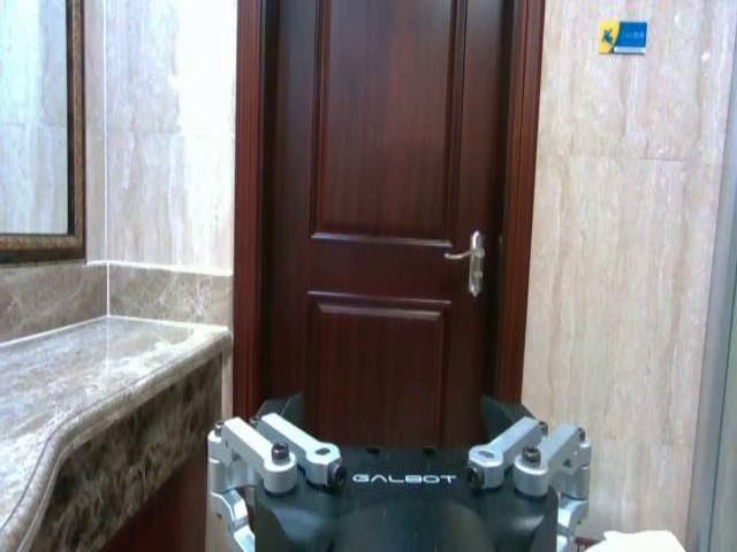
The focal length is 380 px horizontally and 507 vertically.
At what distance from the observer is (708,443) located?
96.1 cm

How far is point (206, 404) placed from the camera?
3.093 ft

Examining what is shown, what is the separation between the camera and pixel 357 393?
3.659ft

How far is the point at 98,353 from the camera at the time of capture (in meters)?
0.751

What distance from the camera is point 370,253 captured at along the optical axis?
110.3 centimetres

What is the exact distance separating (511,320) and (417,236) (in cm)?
31.6

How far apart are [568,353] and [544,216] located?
11.12 inches

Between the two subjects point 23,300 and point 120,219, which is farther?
point 120,219

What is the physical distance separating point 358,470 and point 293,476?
0.074ft

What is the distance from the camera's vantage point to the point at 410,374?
43.58 inches

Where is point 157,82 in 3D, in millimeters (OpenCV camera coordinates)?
(-605, -410, 1027)

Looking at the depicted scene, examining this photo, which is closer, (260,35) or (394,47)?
(260,35)

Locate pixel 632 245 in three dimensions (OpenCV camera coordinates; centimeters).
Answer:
(68.1, -6.7, 98.6)

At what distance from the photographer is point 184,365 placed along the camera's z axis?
0.774 m

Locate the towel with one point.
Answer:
(645, 541)

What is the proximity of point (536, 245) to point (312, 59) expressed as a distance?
29.41 inches

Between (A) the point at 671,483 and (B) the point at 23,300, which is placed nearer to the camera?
(B) the point at 23,300

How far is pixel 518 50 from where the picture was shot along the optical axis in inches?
38.95
